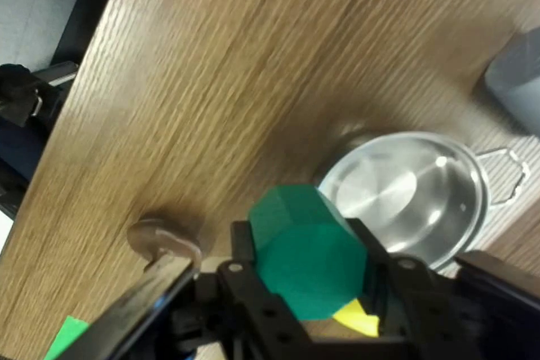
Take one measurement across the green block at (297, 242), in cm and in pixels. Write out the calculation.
True span ≈ 5.4 cm
Opposite edges: (263, 196), (344, 305)
Apparent span = √((344 - 263)² + (305 - 196)²) = 136 px
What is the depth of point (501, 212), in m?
0.26
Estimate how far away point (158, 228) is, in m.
0.23
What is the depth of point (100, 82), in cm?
22.4
